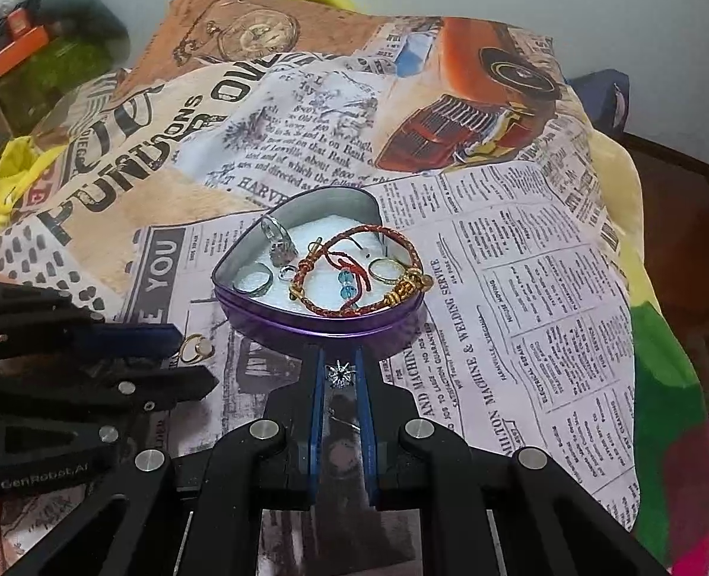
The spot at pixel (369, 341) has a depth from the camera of 159 mm.
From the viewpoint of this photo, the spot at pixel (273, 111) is 280 mm away.
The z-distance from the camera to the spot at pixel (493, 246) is 212 mm.
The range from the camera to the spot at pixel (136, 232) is 222 mm.
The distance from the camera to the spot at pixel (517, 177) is 250 mm.
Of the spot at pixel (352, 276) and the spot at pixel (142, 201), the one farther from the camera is the spot at pixel (142, 201).
